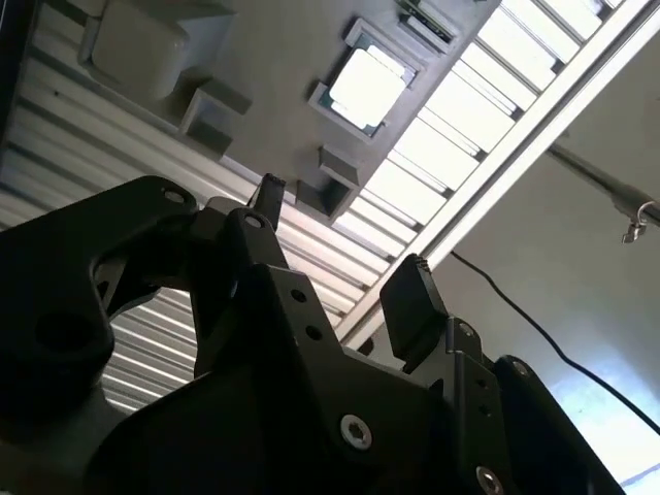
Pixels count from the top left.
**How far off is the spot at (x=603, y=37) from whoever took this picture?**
about 283 mm

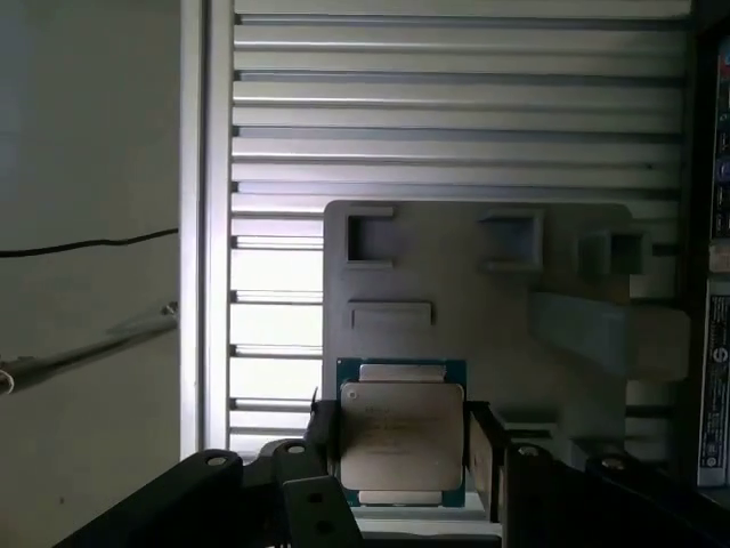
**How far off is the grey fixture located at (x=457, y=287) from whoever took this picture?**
about 318 mm

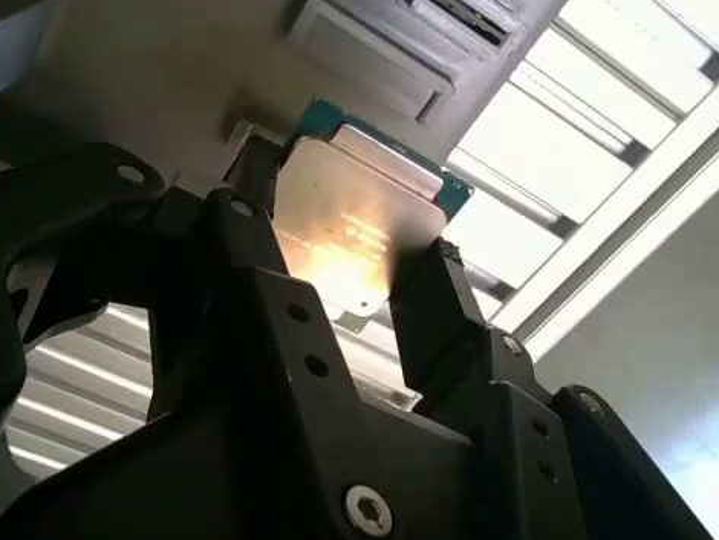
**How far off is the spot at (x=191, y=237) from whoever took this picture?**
about 109 mm

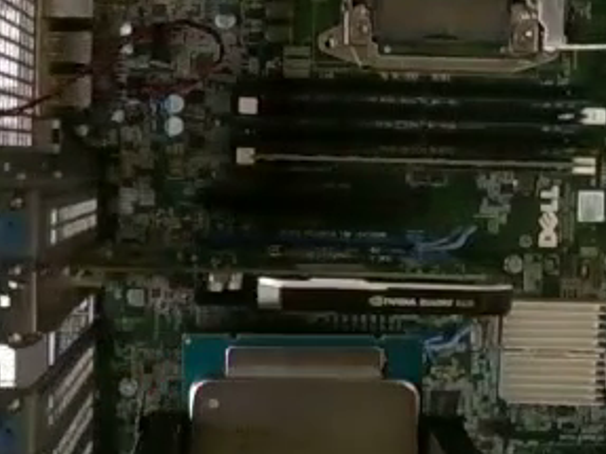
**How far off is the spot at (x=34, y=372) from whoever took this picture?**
about 260 mm

